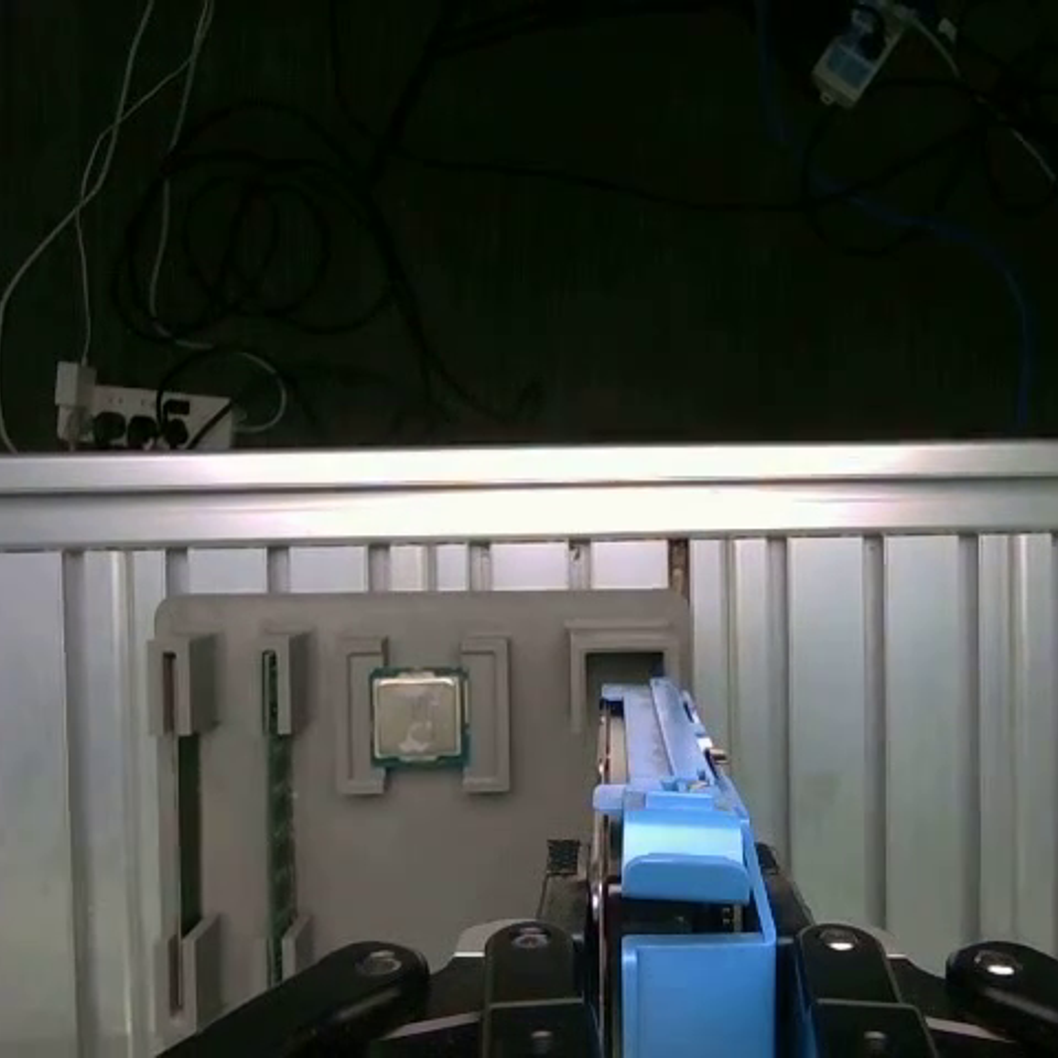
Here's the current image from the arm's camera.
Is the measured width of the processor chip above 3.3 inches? No
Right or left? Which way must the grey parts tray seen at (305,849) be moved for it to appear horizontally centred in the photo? right
